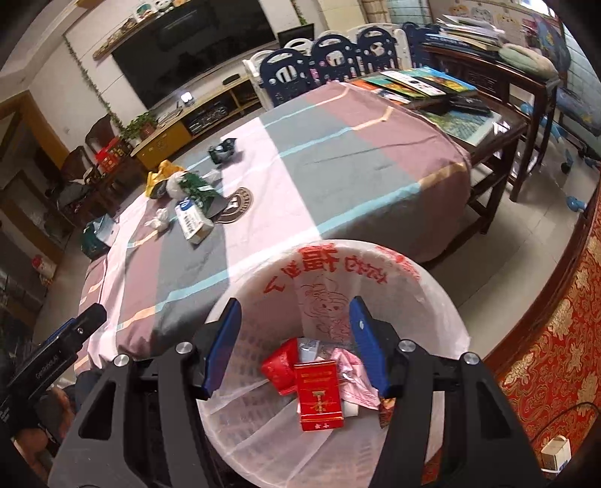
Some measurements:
The spot at pixel [153, 263] is less than 20cm from camera, true?
No
Give the depth of the spot at pixel [479, 134] relative to the camera. Use a full sentence.
From the look of it, the spot at pixel [479, 134] is 30.1cm from the camera.
Calculate the distance from the spot at pixel [241, 150] to the spot at pixel [153, 263]. Use a full sentence.
The straight-line distance between the spot at pixel [241, 150] and the spot at pixel [153, 263] is 32.6cm.
Guess how far the spot at pixel [211, 281] is from the lens. Use a full sentence.
The distance between the camera and the spot at pixel [211, 281] comes out to 30.4cm.
Which sits closer to the camera, the spot at pixel [376, 70] or the spot at pixel [241, 150], in this frame? Use a full sentence.
Depth-wise, of the spot at pixel [376, 70] and the spot at pixel [241, 150], the nearer is the spot at pixel [241, 150].
Find the depth of the spot at pixel [399, 71]. Use a full sentence.
The distance from the camera to the spot at pixel [399, 71] is 47.0cm.
Range to the spot at pixel [202, 373]? Use a full sentence.
Relative to the camera, the spot at pixel [202, 373] sits at a depth of 6.3cm.
